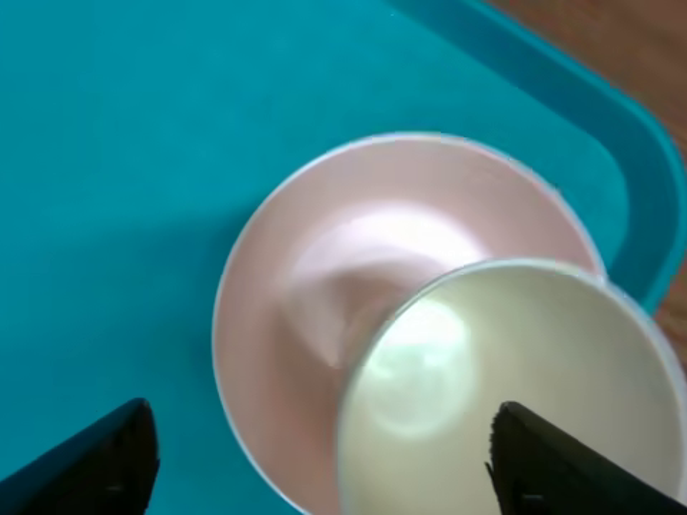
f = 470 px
When the surface at column 548, row 452 and the surface at column 362, row 285 are compared by distance to the camera, the closer is the surface at column 548, row 452.
The camera sees the surface at column 156, row 265 at a depth of 17.7cm.
Between the surface at column 548, row 452 and the surface at column 156, row 265, the distance is 14.9cm.
From the lens, the surface at column 395, row 47 is about 19.2cm away.
The distance between the camera and the surface at column 183, row 305 comes out to 17.6cm.
The camera is separated from the surface at column 52, row 292 by 17.2cm.
The z-distance from the camera to the surface at column 133, row 268 is 17.6cm.
